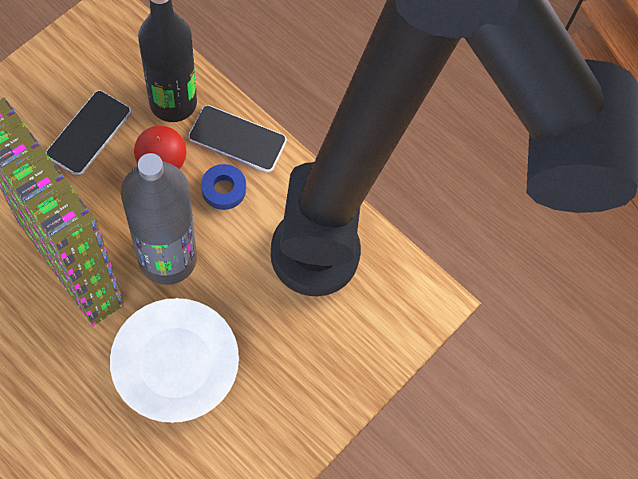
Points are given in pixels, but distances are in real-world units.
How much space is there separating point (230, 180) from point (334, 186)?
373 mm

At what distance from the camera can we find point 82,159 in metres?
1.584

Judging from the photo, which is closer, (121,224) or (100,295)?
(100,295)

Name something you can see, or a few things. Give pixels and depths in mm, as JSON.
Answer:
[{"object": "plate", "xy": [174, 360], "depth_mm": 1477}, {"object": "box", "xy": [56, 219], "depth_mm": 1212}]

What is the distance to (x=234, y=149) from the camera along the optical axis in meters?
1.608

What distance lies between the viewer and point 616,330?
2500mm

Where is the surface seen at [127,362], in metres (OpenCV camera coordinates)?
(-0.272, 0.175, 1.464)

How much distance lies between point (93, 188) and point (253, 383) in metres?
0.392

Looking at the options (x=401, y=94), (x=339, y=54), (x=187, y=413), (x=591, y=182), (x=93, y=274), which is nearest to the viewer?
(x=591, y=182)

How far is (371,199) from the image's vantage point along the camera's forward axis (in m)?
2.590

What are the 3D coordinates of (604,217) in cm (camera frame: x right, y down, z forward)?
(72.7, -5.6, 261.5)

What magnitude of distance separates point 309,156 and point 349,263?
0.204 m

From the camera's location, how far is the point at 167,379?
4.810ft

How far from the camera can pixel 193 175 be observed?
1595 mm

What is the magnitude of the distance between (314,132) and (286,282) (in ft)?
3.886

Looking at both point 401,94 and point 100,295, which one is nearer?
point 401,94

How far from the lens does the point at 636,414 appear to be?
2.424 m

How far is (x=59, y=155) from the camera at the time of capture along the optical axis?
158.3 cm
